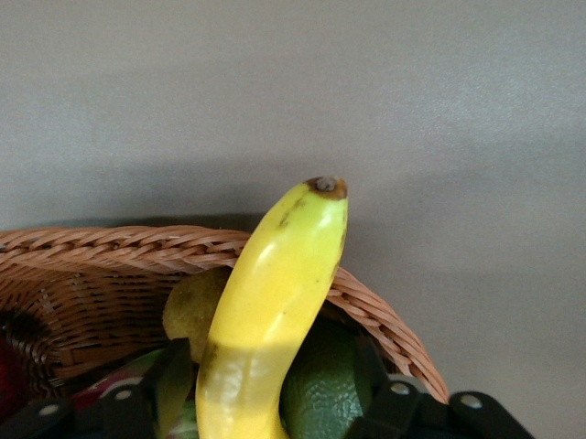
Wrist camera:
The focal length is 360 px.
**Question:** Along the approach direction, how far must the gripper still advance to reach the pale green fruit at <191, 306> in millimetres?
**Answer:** 22

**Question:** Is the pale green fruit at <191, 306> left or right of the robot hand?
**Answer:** left

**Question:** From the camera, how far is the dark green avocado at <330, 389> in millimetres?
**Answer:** 170

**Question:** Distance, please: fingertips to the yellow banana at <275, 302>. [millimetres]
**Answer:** 44

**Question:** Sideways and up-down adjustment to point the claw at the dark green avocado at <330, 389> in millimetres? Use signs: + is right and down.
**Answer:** (28, 22)

